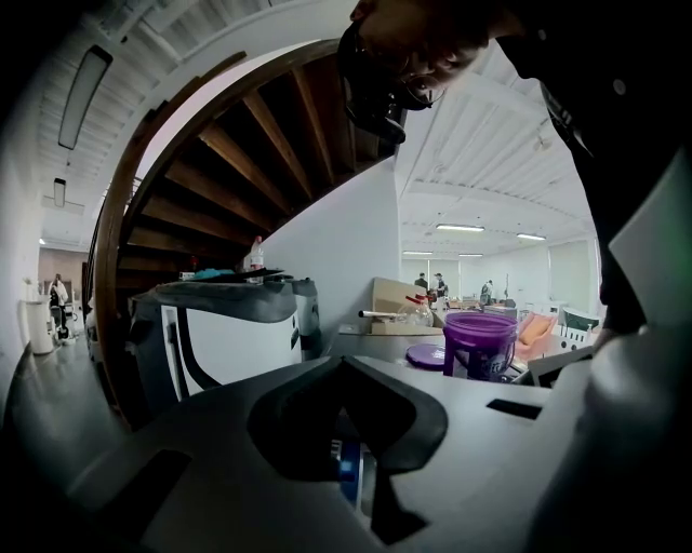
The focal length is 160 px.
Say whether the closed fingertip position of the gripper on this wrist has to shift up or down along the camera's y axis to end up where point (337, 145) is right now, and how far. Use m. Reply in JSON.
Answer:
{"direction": "up", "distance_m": 1.166}

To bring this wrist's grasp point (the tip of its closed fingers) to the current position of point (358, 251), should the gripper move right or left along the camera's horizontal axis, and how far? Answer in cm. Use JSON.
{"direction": "right", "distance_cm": 16.8}

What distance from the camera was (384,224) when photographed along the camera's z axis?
1630 mm

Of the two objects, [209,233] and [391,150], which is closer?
[209,233]

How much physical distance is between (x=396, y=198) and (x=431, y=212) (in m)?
1.915

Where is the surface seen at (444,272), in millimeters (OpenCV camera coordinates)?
(3488, -158, 4946)

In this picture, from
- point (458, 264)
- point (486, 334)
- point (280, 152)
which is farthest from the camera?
point (458, 264)

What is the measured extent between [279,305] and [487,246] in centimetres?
610.7

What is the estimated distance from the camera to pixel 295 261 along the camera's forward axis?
1662mm

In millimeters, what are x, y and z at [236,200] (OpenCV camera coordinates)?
(-818, -605, 1080)

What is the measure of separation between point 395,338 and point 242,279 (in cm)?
66.5

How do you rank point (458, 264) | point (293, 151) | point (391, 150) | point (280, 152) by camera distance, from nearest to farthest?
point (280, 152) → point (293, 151) → point (391, 150) → point (458, 264)

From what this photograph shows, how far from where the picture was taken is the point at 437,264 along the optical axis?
4.962 metres

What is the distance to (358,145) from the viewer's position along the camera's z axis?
1303 mm

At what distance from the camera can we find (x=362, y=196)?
161.3 cm

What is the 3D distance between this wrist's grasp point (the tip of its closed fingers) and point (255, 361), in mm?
448

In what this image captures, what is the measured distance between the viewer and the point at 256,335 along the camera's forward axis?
1.393 ft

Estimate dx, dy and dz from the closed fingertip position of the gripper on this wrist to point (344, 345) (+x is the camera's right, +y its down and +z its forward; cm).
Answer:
(0.5, 20.2, 47.7)

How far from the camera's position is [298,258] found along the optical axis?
1659 millimetres

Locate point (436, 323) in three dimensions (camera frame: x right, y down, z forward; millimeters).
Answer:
(748, 363, 1153)

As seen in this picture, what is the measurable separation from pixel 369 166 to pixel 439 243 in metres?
3.845

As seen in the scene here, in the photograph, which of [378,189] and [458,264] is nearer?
[378,189]

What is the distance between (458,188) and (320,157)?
2.276 m

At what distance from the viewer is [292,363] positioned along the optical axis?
55.7 centimetres

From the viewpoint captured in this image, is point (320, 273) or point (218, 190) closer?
point (218, 190)

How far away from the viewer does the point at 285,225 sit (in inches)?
64.95

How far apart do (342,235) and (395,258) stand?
0.595m
